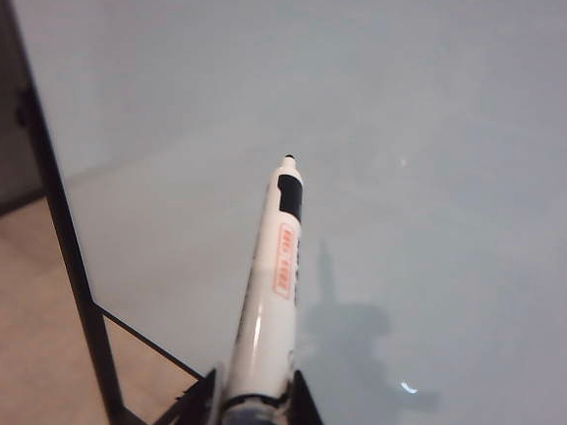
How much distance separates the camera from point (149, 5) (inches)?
18 inches

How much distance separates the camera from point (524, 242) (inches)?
14 inches

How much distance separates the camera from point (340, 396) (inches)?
23 inches

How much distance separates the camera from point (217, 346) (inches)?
28 inches

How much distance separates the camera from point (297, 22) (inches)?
15 inches

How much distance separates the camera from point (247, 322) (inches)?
4 inches

